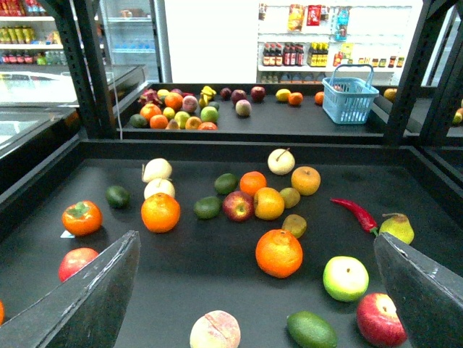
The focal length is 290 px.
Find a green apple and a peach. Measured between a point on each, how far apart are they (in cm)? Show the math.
Green apple: at (346, 277), depth ≈ 53.8 cm
Peach: at (215, 329), depth ≈ 44.6 cm
Difference in the image plane ≈ 24.5 cm
Depth difference = 53.8 - 44.6 = 9.2 cm
Total distance = √(difference in the image plane² + depth difference²) = √(24.5² + 9.2²) = 26.2 cm
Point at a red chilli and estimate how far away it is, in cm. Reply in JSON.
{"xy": [365, 219], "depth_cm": 74.6}
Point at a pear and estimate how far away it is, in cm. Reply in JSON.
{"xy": [396, 228], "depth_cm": 66.2}
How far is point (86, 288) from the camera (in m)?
0.070
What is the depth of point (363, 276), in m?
0.542
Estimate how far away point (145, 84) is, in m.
1.921
